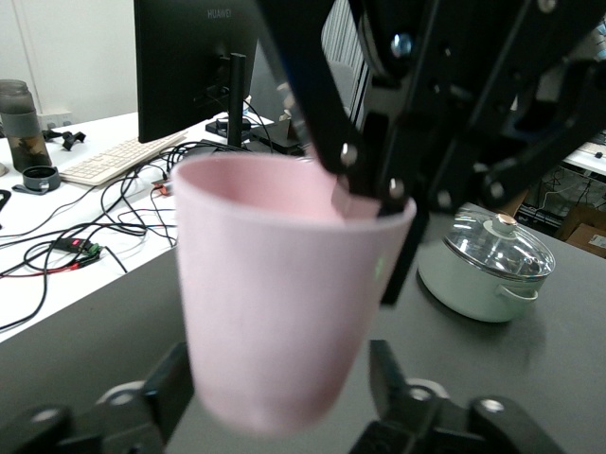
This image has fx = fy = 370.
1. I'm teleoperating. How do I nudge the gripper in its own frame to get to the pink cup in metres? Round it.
right: 0.01, up: 0.06, back: 0.06
